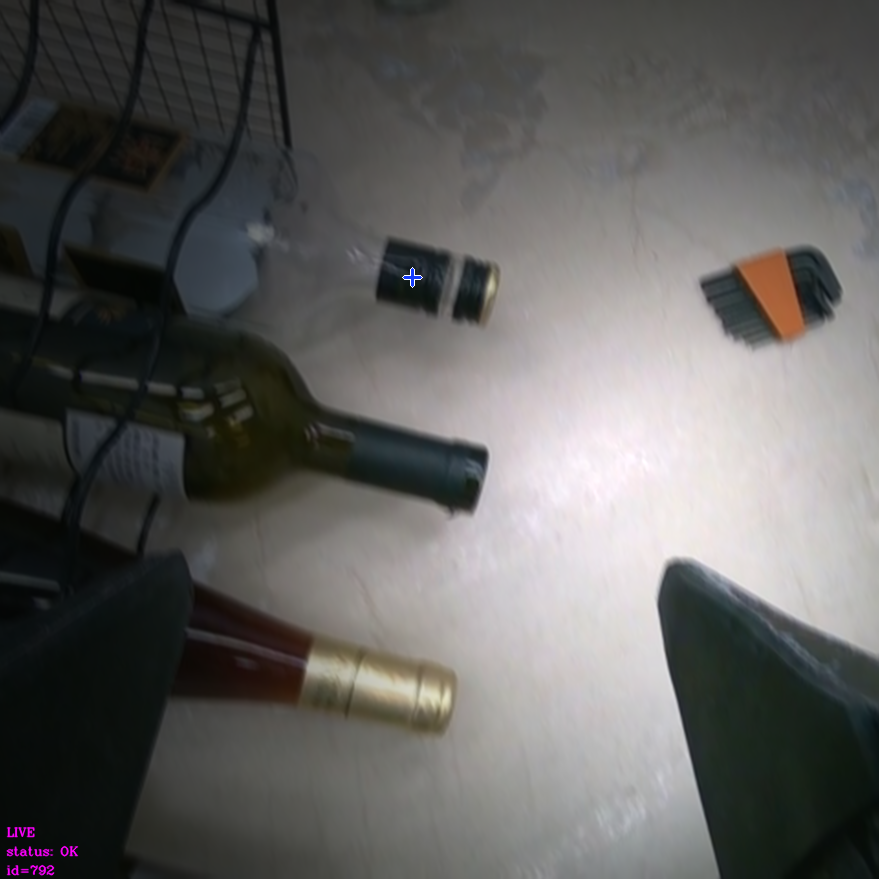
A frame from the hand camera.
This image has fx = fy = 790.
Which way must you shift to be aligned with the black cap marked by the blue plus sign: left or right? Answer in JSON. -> {"value": "left"}
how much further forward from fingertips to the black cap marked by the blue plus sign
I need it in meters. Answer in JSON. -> {"value_m": 0.20}
